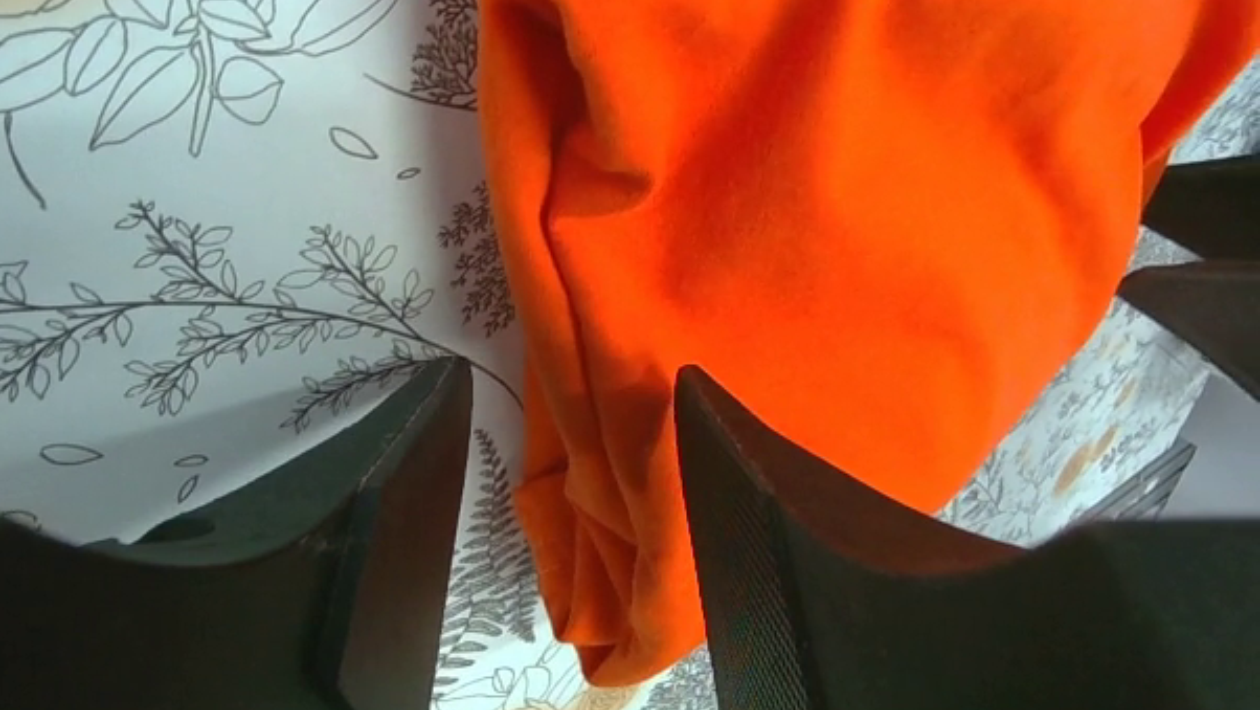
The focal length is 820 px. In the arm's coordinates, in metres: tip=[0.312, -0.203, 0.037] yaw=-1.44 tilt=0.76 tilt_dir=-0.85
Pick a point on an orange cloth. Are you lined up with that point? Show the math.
Orange cloth: at (848, 47)
Spot straight below the gripper: (566, 379)
Offset right in the picture ≈ 0.038 m
Offset up in the picture ≈ 0.059 m
Picture right, in the arm's axes = (cos(yaw), sin(yaw)) = (cos(-1.44), sin(-1.44)) = (0.130, -0.991)
Picture up, in the arm's axes = (-sin(yaw), cos(yaw)) = (0.991, 0.130)
Move = offset right × picture right + offset up × picture up = 0.038 × (0.130, -0.991) + 0.059 × (0.991, 0.130) = (0.063, -0.030) m
New position = tip + move = (0.312, -0.203) + (0.063, -0.030) = (0.375, -0.233) m
Distance to move = √(0.063² + (-0.030)²) = 0.070 m
Lined up (within 0.02 m)? 0.070 ≥ 0.02, so no
